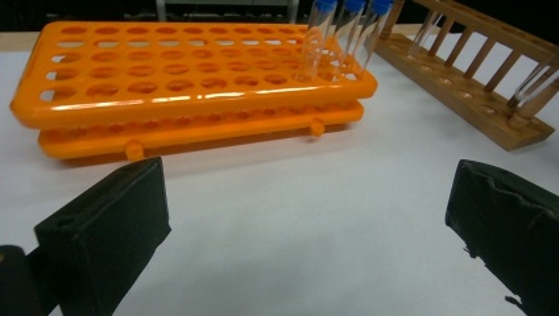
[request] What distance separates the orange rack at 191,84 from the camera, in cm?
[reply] The orange rack at 191,84 sits about 19.4 centimeters away.
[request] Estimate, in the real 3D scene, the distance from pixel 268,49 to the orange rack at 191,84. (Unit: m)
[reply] Around 0.085 meters.
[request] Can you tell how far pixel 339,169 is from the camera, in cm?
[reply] Its depth is about 22.4 centimeters.
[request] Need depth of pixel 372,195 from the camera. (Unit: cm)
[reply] Pixel 372,195 sits about 20.9 centimeters away.
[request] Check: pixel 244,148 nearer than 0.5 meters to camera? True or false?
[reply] true
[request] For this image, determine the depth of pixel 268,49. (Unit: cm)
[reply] That's 24.7 centimeters.
